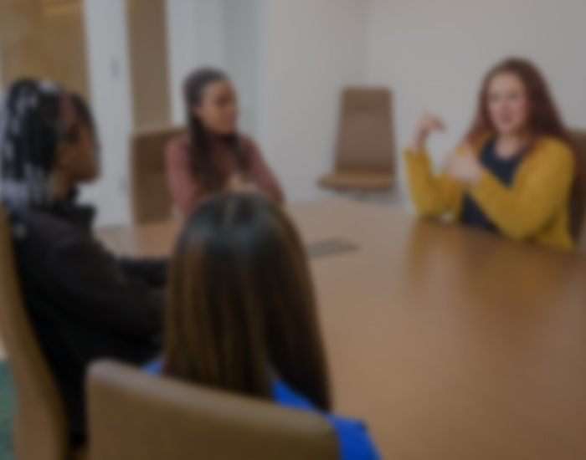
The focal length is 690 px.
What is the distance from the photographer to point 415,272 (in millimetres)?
1814

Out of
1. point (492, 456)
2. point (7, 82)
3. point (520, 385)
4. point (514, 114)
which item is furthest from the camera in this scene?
point (7, 82)

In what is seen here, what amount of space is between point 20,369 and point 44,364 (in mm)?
44

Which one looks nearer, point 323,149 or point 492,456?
point 492,456

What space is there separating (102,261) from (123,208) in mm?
3203

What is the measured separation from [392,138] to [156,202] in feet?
7.82

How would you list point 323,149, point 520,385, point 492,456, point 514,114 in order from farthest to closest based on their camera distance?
point 323,149, point 514,114, point 520,385, point 492,456

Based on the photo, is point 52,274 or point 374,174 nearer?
point 52,274

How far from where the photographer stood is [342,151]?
15.3 feet

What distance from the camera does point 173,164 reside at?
251 centimetres

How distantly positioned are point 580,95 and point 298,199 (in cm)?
191

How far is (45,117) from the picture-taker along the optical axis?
1.35 metres

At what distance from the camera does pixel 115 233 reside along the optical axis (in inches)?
84.9

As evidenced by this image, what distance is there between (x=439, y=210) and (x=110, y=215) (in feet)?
8.69

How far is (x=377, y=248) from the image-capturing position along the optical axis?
2.03 metres

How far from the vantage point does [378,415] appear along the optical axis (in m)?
1.15

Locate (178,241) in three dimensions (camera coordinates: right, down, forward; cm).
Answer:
(-14, 1, 84)

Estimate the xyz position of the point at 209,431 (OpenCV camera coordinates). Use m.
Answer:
(-0.08, 0.19, 0.66)

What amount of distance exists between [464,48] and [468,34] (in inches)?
3.4

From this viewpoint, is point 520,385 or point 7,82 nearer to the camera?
point 520,385

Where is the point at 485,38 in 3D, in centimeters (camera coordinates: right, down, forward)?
(112, -112, 402)

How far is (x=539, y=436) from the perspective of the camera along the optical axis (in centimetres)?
108

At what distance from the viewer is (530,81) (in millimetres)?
2203
